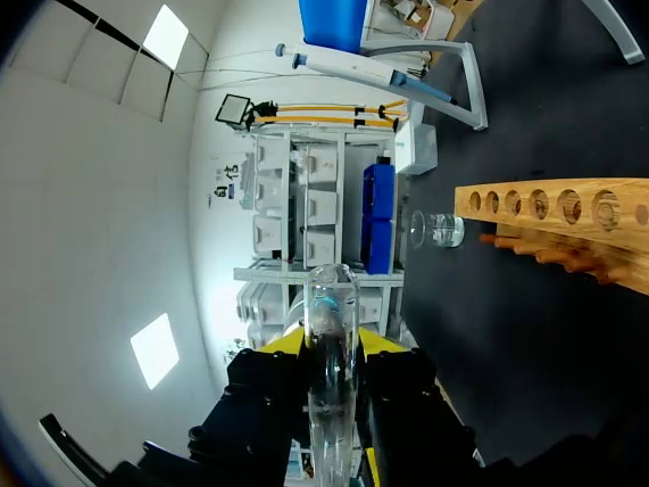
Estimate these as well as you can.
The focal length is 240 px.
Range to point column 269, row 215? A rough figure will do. It's about 198 cm away.
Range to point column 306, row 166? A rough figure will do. It's about 167 cm away.
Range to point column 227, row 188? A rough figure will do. It's about 236 cm away.
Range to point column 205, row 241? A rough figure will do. It's about 246 cm away.
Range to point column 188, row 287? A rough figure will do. It's about 246 cm away.
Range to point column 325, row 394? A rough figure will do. It's about 10 cm away.
